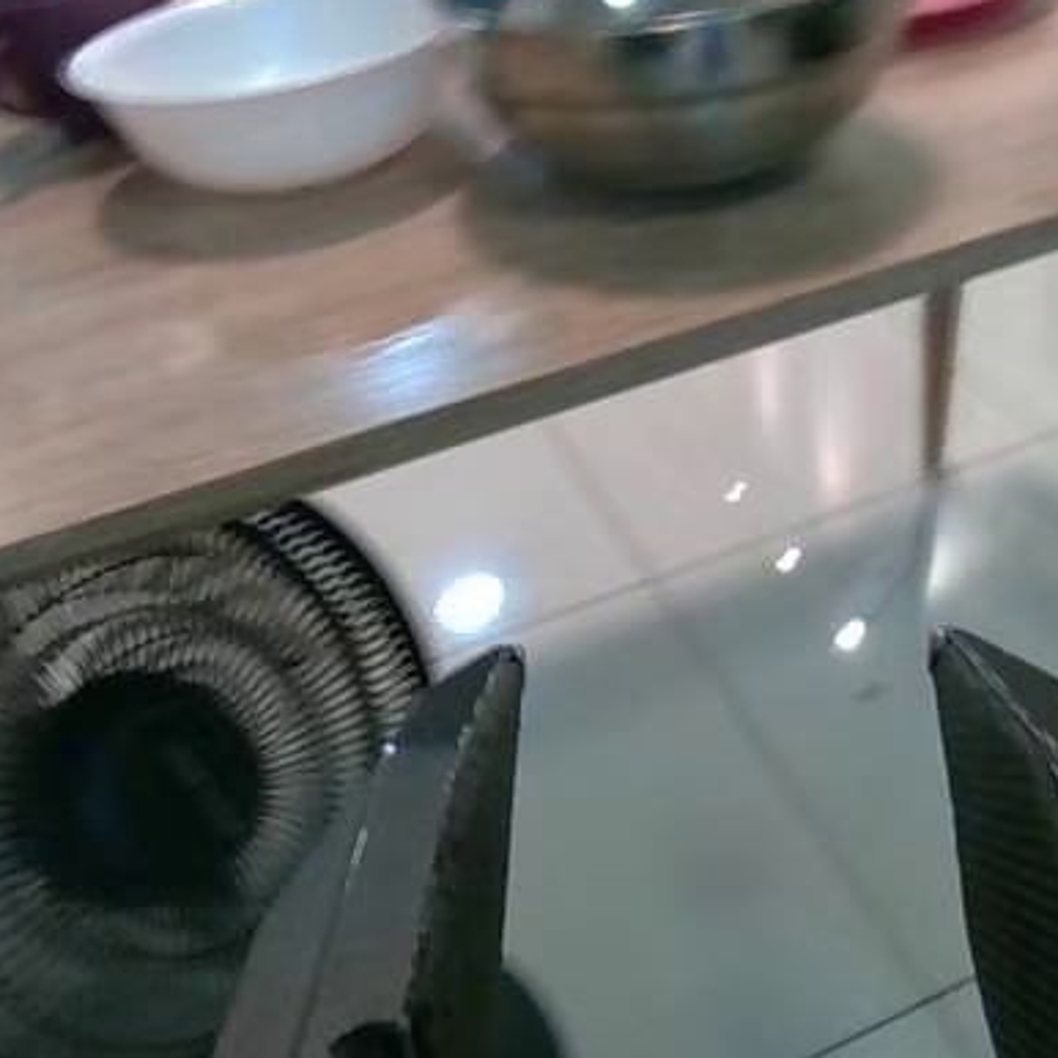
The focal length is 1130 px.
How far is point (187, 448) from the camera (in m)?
0.307
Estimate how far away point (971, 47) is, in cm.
47.4
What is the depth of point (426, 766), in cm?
8.3
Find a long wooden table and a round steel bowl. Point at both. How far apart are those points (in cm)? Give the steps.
Long wooden table: at (168, 341), depth ≈ 35.4 cm
Round steel bowl: at (681, 26), depth ≈ 33.8 cm
Offset across the image ≈ 18.6 cm
Depth offset = 35.4 − 33.8 = 1.6 cm
Distance = √(offset across the image² + depth offset²) = √(18.6² + 1.6²) = 18.7 cm
